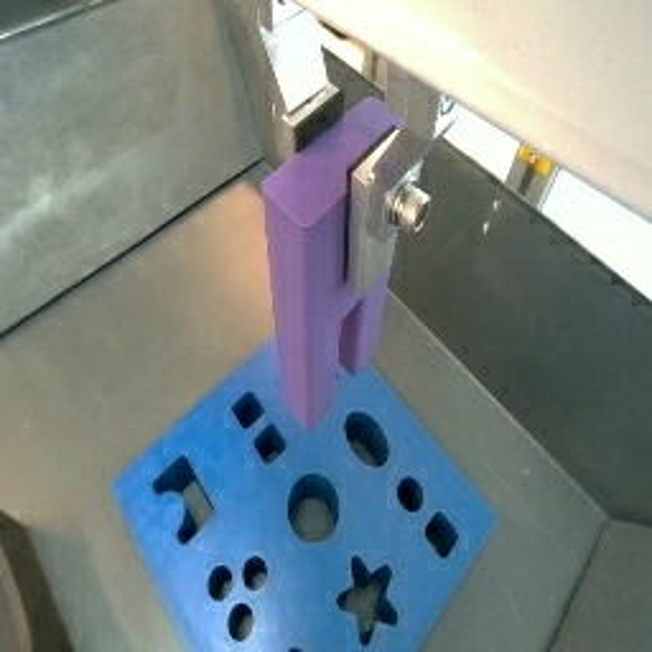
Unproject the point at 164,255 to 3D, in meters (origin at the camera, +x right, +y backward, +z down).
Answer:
(-0.196, -0.502, -0.066)

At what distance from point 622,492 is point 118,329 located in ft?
1.736

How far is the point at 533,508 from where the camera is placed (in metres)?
0.383

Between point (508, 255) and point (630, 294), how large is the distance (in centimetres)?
9.8

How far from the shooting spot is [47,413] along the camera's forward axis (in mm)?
402

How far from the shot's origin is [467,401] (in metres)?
0.432

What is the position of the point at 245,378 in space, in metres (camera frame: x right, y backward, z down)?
(-0.069, -0.375, 0.037)

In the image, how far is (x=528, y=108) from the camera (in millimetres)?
69

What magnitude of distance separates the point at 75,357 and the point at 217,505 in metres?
0.230

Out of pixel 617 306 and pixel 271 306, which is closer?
pixel 617 306

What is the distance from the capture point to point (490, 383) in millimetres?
434

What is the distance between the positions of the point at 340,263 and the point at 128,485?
273 mm

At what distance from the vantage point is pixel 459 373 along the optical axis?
1.469 feet

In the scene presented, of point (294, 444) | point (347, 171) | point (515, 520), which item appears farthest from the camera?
point (515, 520)

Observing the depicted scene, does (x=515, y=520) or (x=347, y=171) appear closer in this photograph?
(x=347, y=171)

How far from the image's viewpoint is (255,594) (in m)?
0.295

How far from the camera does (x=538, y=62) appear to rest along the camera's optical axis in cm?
6.5

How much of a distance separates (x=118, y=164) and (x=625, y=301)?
0.534 metres

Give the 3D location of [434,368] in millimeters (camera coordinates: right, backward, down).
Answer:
(130, -449, 36)

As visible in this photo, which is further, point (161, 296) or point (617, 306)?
point (161, 296)

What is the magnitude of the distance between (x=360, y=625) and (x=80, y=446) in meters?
0.292

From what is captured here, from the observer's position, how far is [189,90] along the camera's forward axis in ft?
1.694

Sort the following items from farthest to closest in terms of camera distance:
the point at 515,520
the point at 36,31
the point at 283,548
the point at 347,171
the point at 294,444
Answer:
the point at 36,31, the point at 515,520, the point at 294,444, the point at 283,548, the point at 347,171
